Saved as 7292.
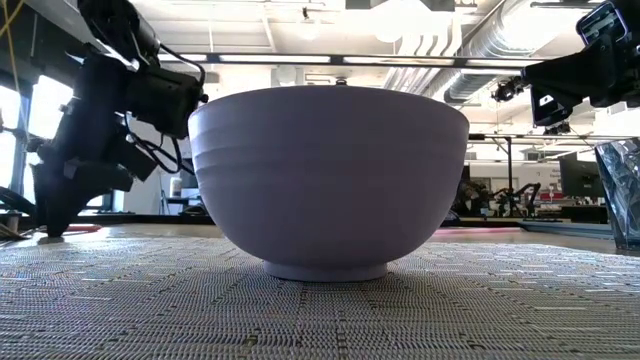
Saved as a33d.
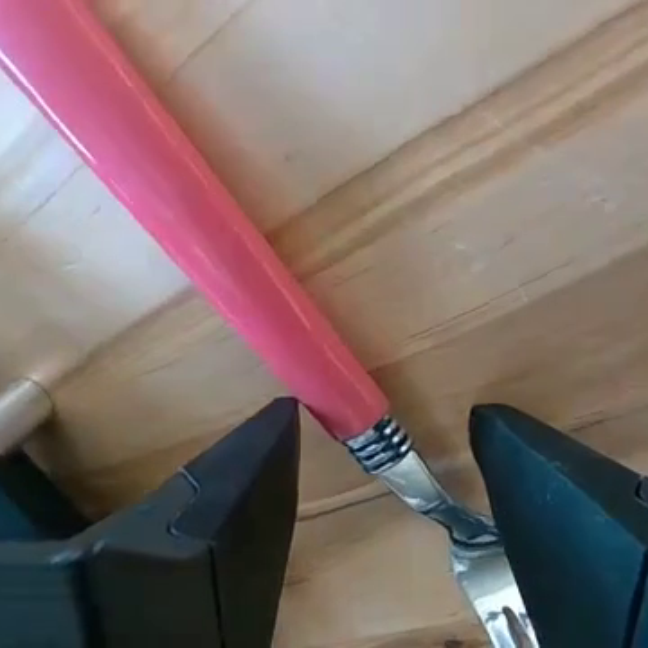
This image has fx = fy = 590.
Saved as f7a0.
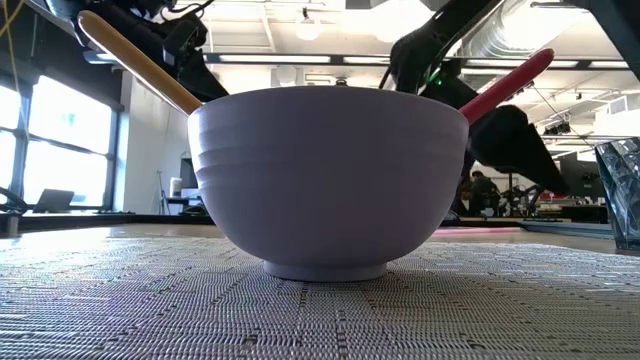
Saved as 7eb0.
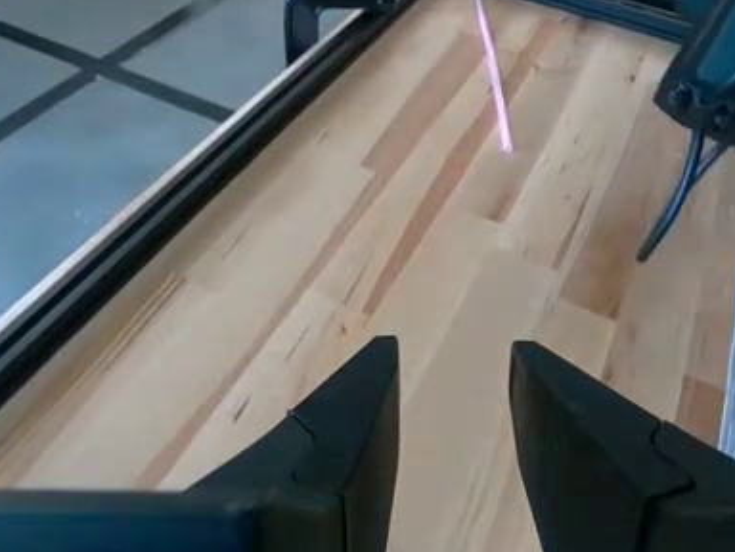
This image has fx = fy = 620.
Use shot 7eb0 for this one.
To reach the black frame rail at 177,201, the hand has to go left.
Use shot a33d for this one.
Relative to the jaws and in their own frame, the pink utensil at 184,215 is 3.6 centimeters to the left, 4.1 centimeters up and 0.6 centimeters back.
